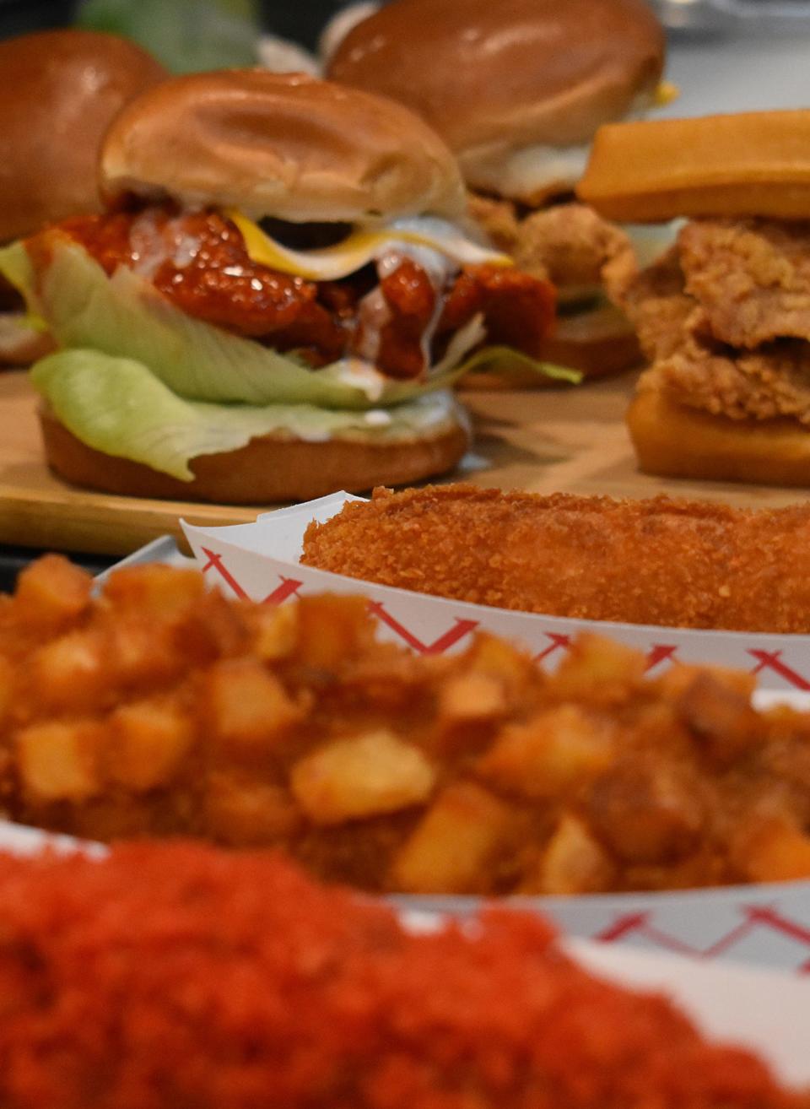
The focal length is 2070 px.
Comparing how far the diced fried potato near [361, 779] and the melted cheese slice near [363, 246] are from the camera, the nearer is the diced fried potato.
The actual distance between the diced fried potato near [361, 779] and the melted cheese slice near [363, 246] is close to 24.9 centimeters.
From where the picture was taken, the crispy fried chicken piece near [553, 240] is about 61.8 centimeters away.
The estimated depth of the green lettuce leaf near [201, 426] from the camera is 51.6 centimeters.
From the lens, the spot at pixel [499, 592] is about 40.2 centimeters away.
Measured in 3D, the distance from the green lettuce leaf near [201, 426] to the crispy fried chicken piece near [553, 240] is 15.2 centimeters.
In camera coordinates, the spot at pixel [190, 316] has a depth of 51.2 centimeters.
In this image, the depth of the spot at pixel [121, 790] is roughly 30.8 centimeters.
